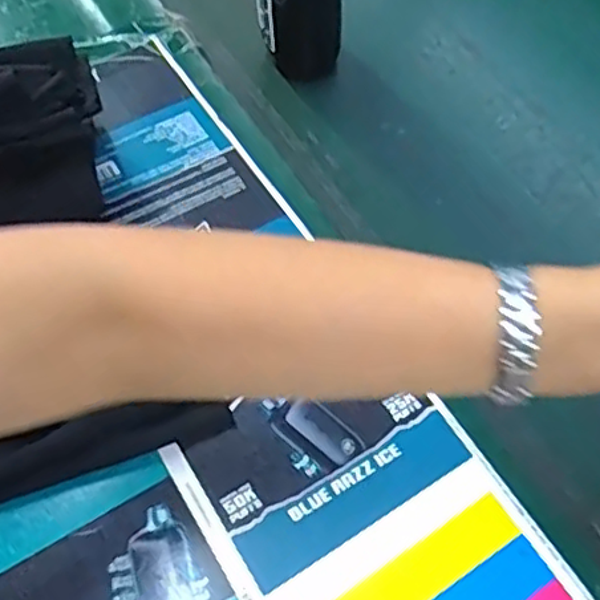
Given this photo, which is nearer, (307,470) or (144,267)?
(144,267)

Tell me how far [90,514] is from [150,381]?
137 mm

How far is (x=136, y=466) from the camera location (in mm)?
429

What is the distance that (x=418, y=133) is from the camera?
0.579 meters

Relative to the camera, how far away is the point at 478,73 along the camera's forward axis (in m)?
0.616

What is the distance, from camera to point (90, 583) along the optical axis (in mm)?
397

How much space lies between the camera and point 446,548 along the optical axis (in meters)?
0.410

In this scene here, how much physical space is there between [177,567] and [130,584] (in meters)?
0.024

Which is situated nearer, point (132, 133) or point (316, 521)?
point (316, 521)

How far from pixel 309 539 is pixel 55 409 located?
17.2 cm

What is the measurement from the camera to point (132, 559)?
15.87 inches

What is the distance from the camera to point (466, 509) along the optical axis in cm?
42.1

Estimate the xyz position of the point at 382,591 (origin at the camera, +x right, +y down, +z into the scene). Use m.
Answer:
(0.043, 0.151, 0.398)

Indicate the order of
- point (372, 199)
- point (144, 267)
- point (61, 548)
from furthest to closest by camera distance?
point (372, 199)
point (61, 548)
point (144, 267)

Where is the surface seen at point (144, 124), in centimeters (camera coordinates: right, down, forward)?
(-11.6, -13.2, 56.0)

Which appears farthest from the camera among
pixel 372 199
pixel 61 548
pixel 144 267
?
pixel 372 199

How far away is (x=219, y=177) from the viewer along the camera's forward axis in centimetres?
53.5

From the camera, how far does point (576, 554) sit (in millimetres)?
418

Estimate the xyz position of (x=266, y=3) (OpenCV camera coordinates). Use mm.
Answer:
(-25, -223, 558)

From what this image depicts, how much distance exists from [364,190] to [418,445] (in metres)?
0.197

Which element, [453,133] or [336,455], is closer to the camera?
[336,455]

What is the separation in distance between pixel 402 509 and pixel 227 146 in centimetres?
28.9

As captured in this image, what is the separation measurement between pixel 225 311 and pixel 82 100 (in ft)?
0.768
